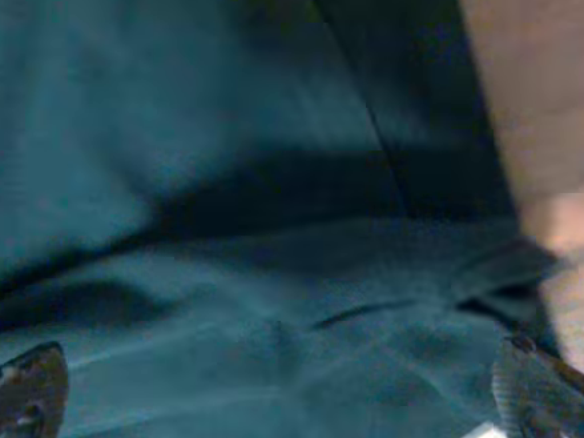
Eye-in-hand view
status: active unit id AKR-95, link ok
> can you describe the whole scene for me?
dark blue-green cloth fills most of the view, with deep shadows and creases running across it. a pale, brownish surface shows along the right edge, and what look like gripper tips poke in at the two bottom corners. the whole image is pretty blurry.
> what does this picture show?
it's a blurry close-up of dark teal fabric with folds in it, with a lighter tan surface along the right side.
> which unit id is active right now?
the active unit id is AKR-95.
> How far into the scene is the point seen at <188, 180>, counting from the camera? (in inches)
About 6.2 inches from the camera.
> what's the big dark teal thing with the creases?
it's a piece of fabric, probably some clothing.
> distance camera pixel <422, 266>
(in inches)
The camera is 5.6 inches from pixel <422, 266>.
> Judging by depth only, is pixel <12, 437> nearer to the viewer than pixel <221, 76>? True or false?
True
